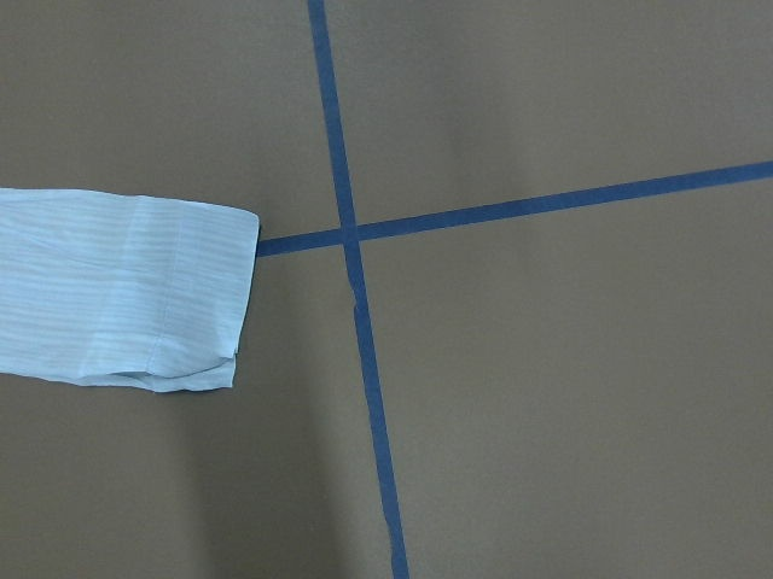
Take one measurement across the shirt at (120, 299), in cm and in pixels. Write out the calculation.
Physical size ≈ 11.9 cm
Endpoints: (113, 385), (130, 197)
Apparent size = sqrt((130 - 113)^2 + (385 - 197)^2) = 189 px
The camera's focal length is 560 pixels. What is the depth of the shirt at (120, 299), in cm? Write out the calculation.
Distance from the camera = focal length * physical size / apparent size = 560 * 11.9 / 189 = 35.3 cm
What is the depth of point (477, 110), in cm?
35.0
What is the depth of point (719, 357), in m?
0.352
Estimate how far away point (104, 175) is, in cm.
35.3
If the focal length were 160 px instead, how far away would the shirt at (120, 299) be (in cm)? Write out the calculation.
Distance from the camera = focal length * physical size / apparent size = 160 * 11.9 / 189 = 10.1 cm
